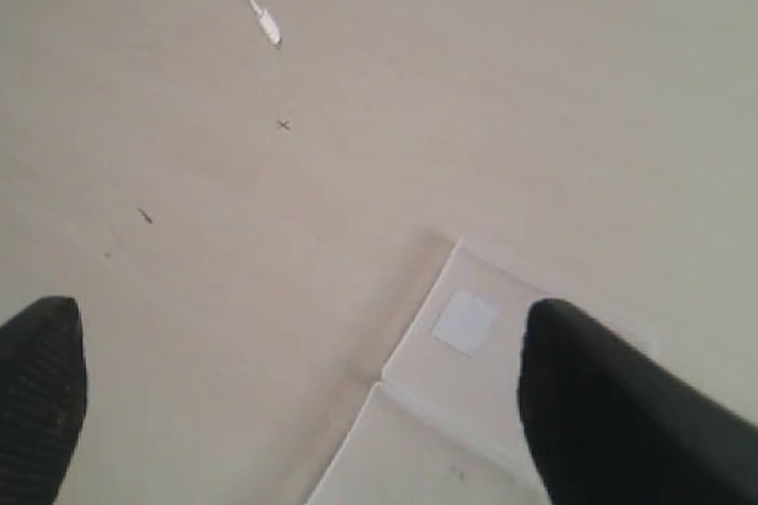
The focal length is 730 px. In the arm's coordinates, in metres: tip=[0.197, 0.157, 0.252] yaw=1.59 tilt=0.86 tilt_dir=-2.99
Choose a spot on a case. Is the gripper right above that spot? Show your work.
Case: pixel (422, 362)
Spot straight below the gripper: (377, 483)
Gap right in the image: about 0.027 m
Gap up in the image: about 0.058 m
Image right, in the arm's axes = (cos(yaw), sin(yaw)) = (cos(1.59), sin(1.59)) = (-0.019, 1.000)
Image up, in the arm's axes = (-sin(yaw), cos(yaw)) = (-1.000, -0.019)
Move = gap right * image right + gap up * image up = 0.027 * (-0.019, 1.000) + 0.058 * (-1.000, -0.019) = (-0.059, 0.026) m
Goal = tip + move = (0.197, 0.157) + (-0.059, 0.026) = (0.138, 0.183) m
Distance to move = sqrt((-0.059)^2 + 0.026^2) = 0.064 m
Lined up (within 0.02 m)? 0.064 >= 0.02, so no
